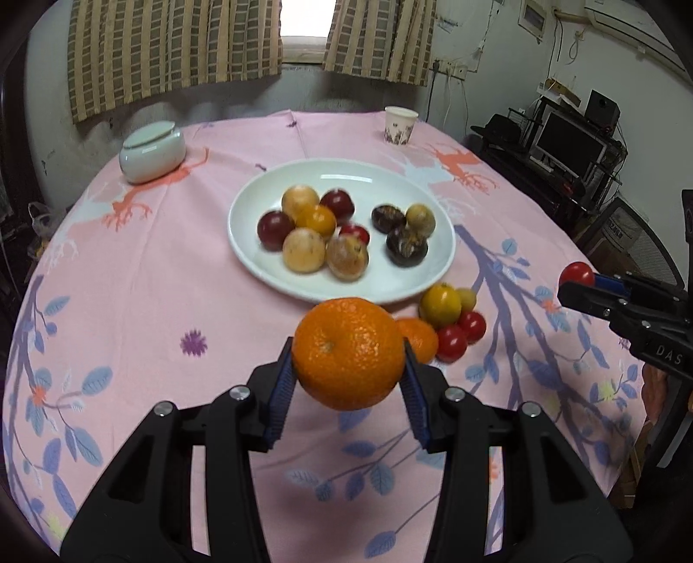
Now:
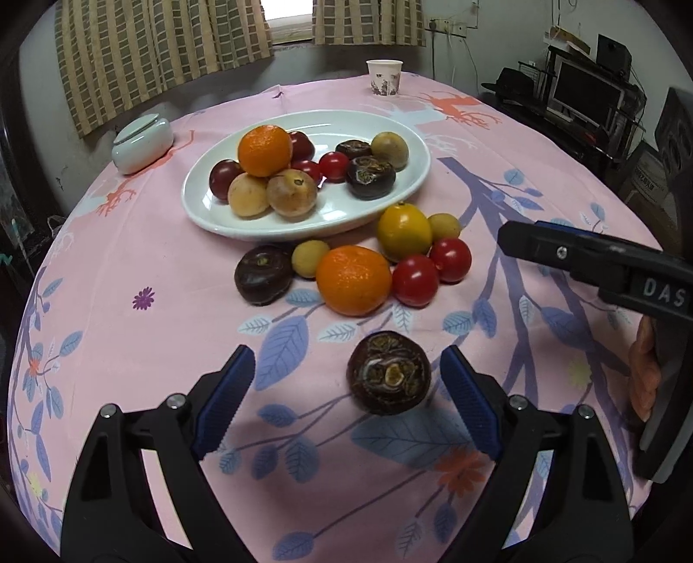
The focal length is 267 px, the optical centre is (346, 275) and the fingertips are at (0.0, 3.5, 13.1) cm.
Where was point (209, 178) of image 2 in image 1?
[258, 224]
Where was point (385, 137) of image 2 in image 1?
[419, 210]
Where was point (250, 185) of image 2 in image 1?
[312, 245]
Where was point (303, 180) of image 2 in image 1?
[360, 247]
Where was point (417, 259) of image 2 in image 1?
[453, 328]
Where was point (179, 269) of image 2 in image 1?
[232, 316]
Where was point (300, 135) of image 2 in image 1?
[343, 195]
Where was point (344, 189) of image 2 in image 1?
[383, 253]
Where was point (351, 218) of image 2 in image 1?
[402, 290]
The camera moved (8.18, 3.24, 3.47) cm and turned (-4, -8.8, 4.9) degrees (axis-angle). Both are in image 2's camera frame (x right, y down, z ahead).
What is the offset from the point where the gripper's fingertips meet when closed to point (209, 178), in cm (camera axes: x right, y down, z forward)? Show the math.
Match in image 1: (258, 224)
Lens distortion: too large to triangulate
Depth by eye ≈ 22.2 cm
Right of the camera ≈ -13.2 cm
Down from the camera ≈ -9.4 cm
Offset = (right, down, depth) − fingertips = (-13.2, -9.4, 22.2) − (0.0, 3.5, 13.1) = (-13.2, -12.9, 9.1) cm
Would closing now pinch that exact spot? no
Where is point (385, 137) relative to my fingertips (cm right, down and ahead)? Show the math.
Match in image 1: (419, 210)
Lens distortion: significant, but it mostly cancels in the depth
Without the rotation = (419, 210) rotated by (4, 8.8, -4.9) degrees = (460, 177)
Disparity in x = 460 − 385 = 75 px
Pixels from centre = 460 − 346 = 114 px
Depth = (focal length × move right − pixels from centre × move ahead) ÷ disparity = (267 × 8.18 − 114 × 3.47) ÷ 75 = (2184.06 − 395.58) ÷ 75 = 1788.48 ÷ 75 = 23.8 cm
Right of the camera ≈ 3.9 cm
Down from the camera ≈ -13.7 cm
Offset = (right, down, depth) − fingertips = (3.9, -13.7, 23.8) − (0.0, 3.5, 13.1) = (3.9, -17.2, 10.7) cm
Would closing now pinch that exact spot? no
